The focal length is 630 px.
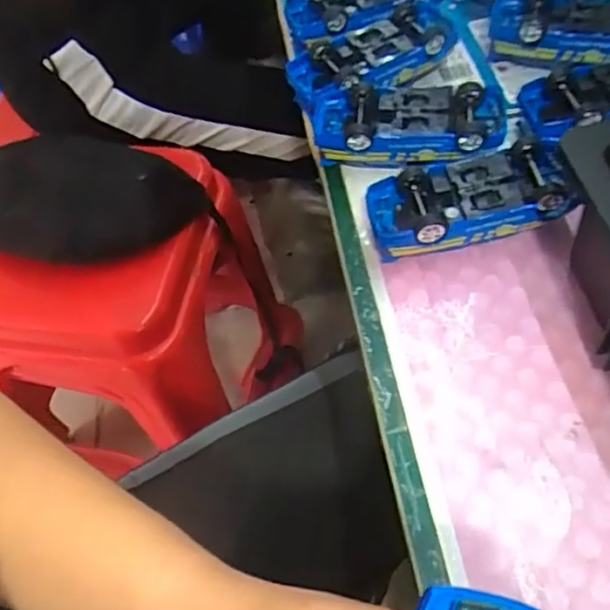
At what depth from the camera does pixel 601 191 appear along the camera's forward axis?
352 mm

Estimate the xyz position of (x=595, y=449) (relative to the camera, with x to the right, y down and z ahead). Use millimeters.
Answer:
(158, 78, 344)

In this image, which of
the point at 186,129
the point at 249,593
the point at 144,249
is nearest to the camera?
the point at 249,593

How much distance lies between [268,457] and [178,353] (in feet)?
0.98

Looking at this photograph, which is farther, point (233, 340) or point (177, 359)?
point (233, 340)

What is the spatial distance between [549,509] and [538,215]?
0.18m

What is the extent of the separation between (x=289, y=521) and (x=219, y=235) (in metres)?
0.45

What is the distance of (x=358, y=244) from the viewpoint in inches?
17.13

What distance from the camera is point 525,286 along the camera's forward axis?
41.2 centimetres

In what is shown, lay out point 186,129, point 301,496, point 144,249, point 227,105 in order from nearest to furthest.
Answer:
point 301,496 < point 144,249 < point 186,129 < point 227,105

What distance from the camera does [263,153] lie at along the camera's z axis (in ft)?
3.16

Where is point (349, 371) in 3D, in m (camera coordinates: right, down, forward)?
(0.037, 0.055, 0.520)

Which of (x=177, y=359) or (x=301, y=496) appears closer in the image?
(x=301, y=496)

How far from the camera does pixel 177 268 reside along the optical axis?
0.72 metres

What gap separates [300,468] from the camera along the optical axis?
1.478 ft

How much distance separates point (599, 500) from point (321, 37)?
0.41 meters

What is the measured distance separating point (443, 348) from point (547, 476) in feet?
0.30

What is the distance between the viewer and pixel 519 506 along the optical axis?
0.33m

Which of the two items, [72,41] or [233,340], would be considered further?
[233,340]

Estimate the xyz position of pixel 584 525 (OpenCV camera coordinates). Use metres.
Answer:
(0.141, 0.111, 0.320)

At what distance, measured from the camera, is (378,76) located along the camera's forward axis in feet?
1.59

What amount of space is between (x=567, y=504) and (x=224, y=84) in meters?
1.11

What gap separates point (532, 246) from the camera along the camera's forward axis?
42.6cm
